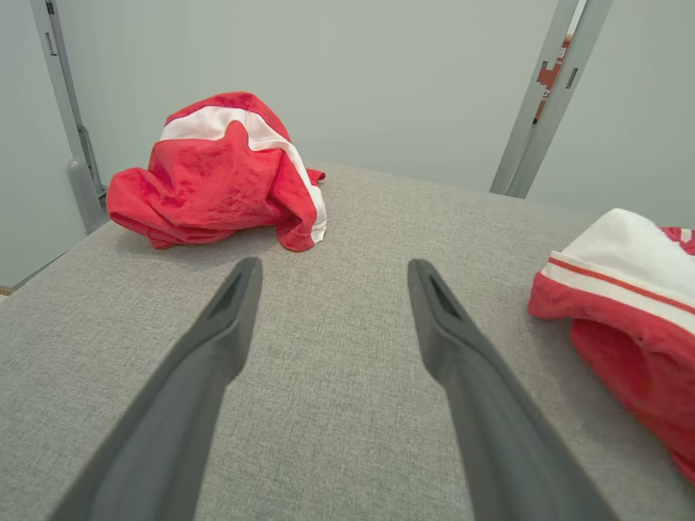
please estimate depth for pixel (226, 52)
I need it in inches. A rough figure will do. ~27 in
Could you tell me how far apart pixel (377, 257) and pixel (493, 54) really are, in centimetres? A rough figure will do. ~54 cm
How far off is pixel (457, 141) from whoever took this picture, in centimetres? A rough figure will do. ~73 cm
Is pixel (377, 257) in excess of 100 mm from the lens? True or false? true
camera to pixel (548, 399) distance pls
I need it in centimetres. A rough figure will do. ~22 cm
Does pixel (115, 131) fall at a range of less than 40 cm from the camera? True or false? false
